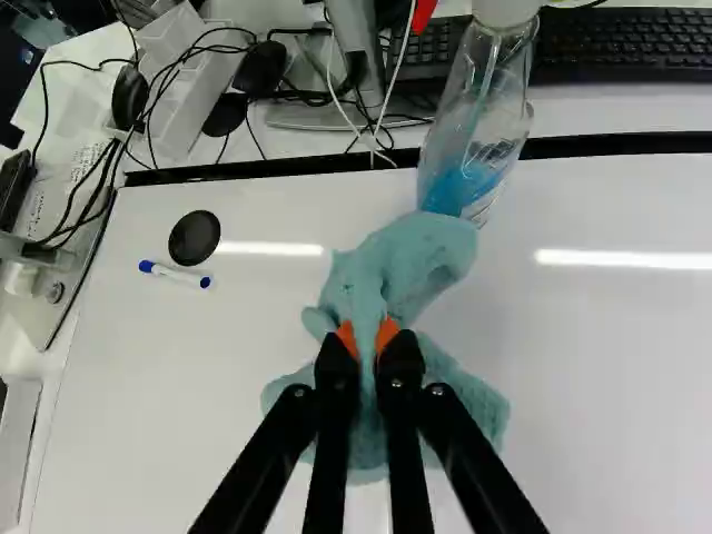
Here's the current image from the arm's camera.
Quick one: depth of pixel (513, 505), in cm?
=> About 7.9 cm.
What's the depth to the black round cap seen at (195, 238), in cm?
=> Depth: 39.7 cm.
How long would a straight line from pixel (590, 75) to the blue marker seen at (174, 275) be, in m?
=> 0.611 m
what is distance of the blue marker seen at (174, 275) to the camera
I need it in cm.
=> Depth: 37.8 cm.
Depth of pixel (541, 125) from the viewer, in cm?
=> It's about 32.8 cm away.
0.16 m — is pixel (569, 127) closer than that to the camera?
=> no
